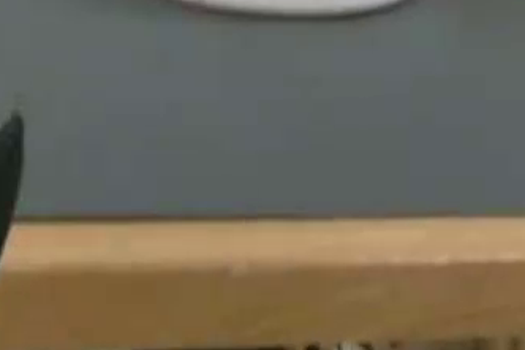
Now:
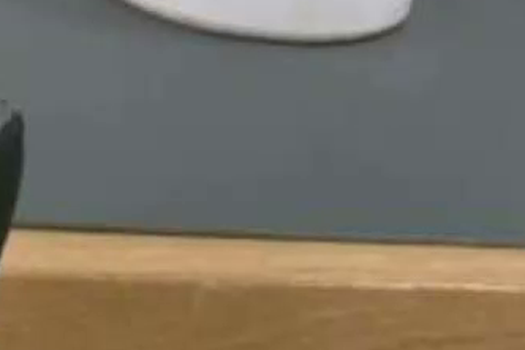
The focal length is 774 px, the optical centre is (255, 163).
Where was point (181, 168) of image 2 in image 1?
[203, 152]
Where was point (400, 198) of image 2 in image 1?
[426, 172]
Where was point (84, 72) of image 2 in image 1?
[99, 59]
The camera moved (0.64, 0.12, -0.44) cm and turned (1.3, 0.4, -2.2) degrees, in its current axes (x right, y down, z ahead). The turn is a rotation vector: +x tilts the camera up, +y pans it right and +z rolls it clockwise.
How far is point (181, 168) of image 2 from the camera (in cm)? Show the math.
Match in image 1: (203, 152)
Lens distortion: small
With the camera's turn undone = (203, 152) rotated by (-1.3, -0.4, 2.2) degrees = (198, 167)
Disparity in x = 198 - 181 = 17 px
Pixels from centre = 198 - 255 = -57 px
Depth = (focal length * move right - pixels from centre * move ahead) / disparity = (774 * 0.64 - (-57) * (-0.44)) / 17 = (495.36 - 25.08) / 17 = 470.28 / 17 = 27.7 cm
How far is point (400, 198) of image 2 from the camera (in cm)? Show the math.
Match in image 1: (426, 172)
Lens distortion: small, but non-square pixels can throw off triangulation
Depth ~ 27.8 cm
